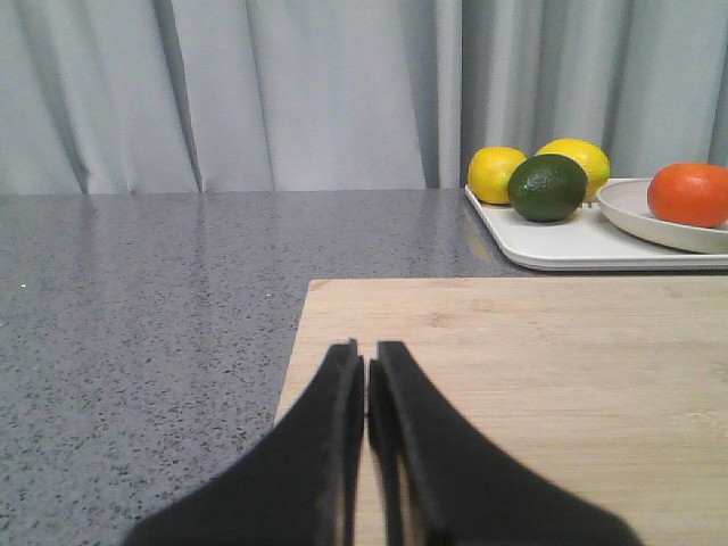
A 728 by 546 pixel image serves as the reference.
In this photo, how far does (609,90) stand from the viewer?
2.264ft

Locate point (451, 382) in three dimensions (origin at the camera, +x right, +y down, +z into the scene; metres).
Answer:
(0.041, 0.064, 0.264)

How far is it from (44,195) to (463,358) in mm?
616

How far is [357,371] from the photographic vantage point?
0.376 feet

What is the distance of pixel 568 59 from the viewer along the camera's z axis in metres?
0.68

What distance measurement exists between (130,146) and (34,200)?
0.13 metres

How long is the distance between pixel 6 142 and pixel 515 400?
671 mm

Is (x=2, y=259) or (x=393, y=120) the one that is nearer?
(x=2, y=259)

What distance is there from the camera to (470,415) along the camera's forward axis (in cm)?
24.2

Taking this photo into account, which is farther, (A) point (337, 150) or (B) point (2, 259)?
(A) point (337, 150)

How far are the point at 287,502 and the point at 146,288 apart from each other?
1.267 ft

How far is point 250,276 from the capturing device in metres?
0.44

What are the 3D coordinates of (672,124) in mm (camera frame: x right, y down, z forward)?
(379, -152, 692)

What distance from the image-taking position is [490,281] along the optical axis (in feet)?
1.23

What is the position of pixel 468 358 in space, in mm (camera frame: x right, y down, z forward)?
(52, 57, 284)

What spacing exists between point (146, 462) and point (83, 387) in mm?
79

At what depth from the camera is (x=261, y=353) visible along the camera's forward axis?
32.4 centimetres

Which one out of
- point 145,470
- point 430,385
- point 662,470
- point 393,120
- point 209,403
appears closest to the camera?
point 430,385

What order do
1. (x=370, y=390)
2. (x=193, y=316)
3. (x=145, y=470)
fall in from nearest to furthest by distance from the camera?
(x=370, y=390)
(x=145, y=470)
(x=193, y=316)

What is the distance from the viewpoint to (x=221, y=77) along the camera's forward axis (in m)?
0.64

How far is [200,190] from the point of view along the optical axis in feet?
2.28

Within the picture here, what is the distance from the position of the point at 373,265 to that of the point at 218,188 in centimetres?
31.3

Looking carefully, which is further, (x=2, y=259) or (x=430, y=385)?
(x=2, y=259)
